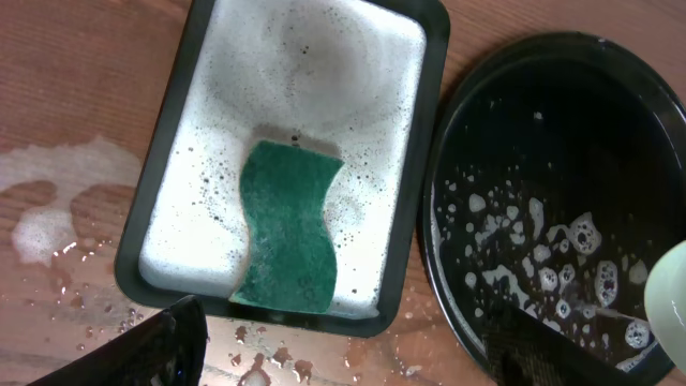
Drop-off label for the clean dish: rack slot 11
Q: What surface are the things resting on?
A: They are on a wet, brown wooden surface.
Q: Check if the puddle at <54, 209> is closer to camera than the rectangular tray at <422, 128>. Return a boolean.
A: True
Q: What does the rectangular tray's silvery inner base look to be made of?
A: Metal
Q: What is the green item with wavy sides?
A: A scrubbing sponge or pad
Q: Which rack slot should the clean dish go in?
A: The clean dish should go in rack slot 11.
